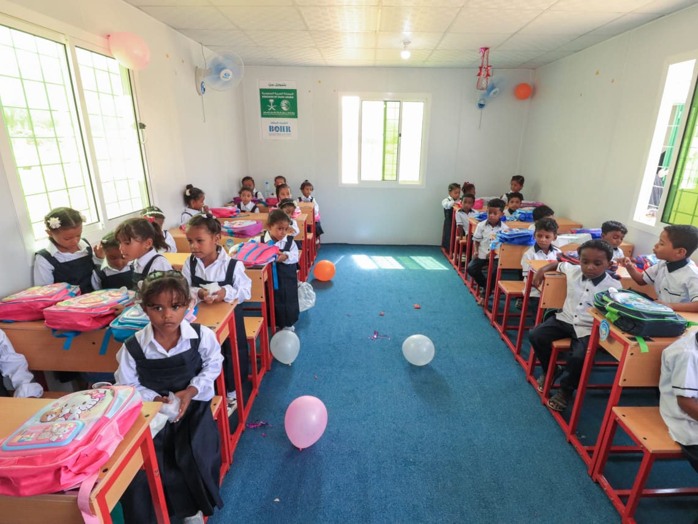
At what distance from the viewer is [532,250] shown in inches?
119

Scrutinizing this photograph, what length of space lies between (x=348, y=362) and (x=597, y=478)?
1.68m

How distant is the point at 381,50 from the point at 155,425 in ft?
14.7

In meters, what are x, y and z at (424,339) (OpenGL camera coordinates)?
(0.57, -0.59, -2.80)

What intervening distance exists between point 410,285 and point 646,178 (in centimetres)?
248

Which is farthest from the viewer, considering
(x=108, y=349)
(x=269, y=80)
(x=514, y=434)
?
(x=269, y=80)

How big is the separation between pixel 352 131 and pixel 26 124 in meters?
4.43

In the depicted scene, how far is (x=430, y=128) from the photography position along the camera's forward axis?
569 cm

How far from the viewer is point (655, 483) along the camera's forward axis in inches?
74.0

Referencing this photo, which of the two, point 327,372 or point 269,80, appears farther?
point 269,80

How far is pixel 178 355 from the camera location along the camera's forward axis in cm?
152

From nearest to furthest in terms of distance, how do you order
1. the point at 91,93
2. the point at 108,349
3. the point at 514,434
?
the point at 108,349 → the point at 514,434 → the point at 91,93

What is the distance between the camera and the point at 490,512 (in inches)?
68.4

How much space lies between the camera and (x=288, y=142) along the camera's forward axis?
5.85m

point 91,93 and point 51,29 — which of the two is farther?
point 91,93

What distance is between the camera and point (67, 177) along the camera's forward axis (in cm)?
251

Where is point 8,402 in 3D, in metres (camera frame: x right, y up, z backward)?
(-1.17, -0.48, -1.29)

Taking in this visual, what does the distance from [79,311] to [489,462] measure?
2.17 metres

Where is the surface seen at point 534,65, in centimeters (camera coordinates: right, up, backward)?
(260, 275, -517)

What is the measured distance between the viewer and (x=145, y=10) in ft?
10.1

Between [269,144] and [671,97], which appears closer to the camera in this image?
[671,97]

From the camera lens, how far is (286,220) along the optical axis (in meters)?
3.01

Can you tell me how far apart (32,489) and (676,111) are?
4.56 metres
